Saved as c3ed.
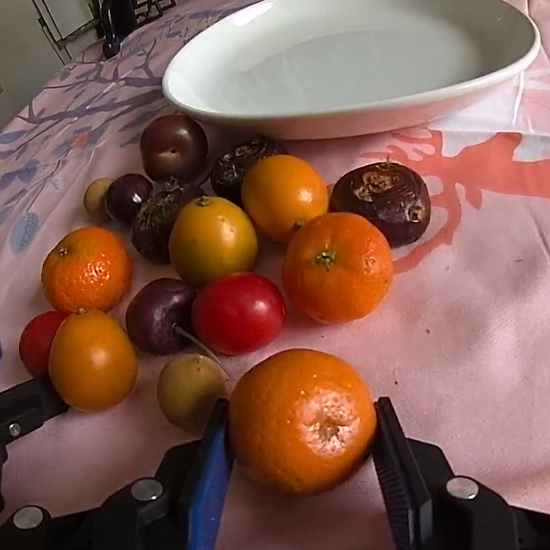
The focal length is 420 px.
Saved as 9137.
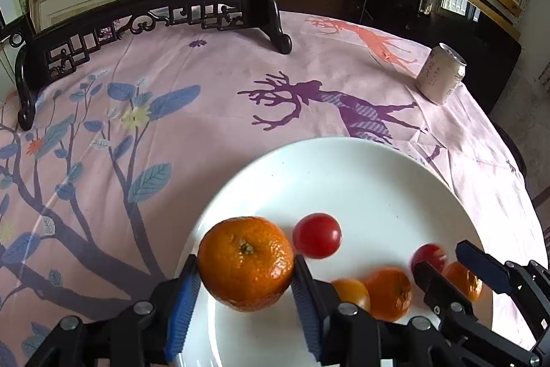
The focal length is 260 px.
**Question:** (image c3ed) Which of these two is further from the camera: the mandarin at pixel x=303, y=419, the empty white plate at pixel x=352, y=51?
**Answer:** The empty white plate.

